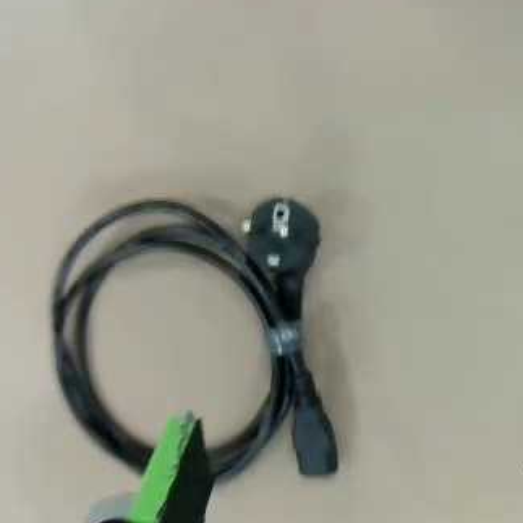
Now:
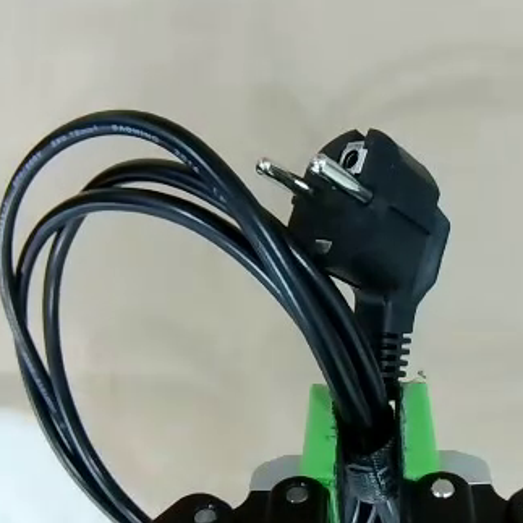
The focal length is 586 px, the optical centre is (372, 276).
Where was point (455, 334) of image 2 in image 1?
out of view
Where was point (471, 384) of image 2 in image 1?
out of view
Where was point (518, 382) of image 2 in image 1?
out of view
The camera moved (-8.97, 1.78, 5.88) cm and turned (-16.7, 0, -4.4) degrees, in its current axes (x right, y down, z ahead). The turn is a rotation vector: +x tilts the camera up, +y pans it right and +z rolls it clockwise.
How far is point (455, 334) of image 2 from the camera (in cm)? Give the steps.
Same point in image 1: out of view, so can't triangulate
Estimated depth ≈ 29.9 cm
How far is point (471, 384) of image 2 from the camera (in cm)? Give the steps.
Same point in image 1: out of view, so can't triangulate
Estimated depth ≈ 30.8 cm
